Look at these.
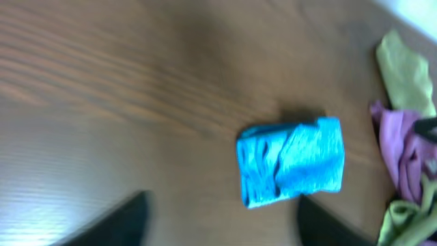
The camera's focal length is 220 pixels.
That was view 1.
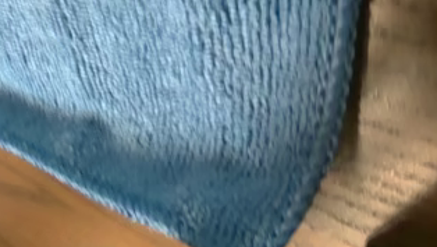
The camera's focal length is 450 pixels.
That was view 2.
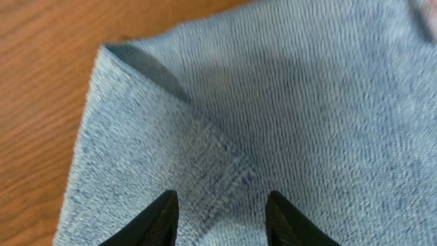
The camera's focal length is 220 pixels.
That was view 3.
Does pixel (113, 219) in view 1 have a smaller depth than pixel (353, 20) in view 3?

yep

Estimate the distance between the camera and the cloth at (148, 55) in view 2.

approx. 9.5 cm

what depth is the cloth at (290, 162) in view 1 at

approx. 29.1 cm

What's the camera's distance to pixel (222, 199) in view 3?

approx. 11.9 cm

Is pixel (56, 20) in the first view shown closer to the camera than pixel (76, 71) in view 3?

nope

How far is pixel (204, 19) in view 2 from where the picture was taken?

approx. 8.1 cm

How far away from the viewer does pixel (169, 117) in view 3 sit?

approx. 12.0 cm

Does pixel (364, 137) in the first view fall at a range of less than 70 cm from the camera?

yep

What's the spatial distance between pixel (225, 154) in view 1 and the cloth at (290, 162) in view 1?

approx. 8.6 cm

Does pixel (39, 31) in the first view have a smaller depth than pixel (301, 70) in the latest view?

nope

